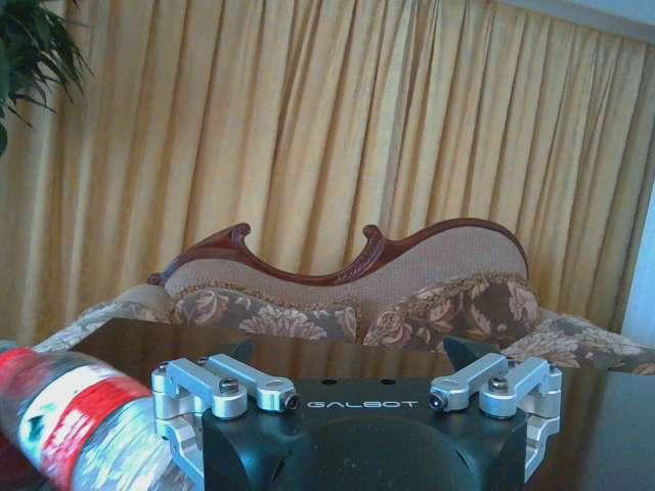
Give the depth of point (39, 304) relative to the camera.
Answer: 2.05 m
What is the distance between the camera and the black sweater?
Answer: not found
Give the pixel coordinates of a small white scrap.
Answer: small white scrap not found
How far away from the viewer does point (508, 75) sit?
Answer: 2.40 m
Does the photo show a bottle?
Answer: yes
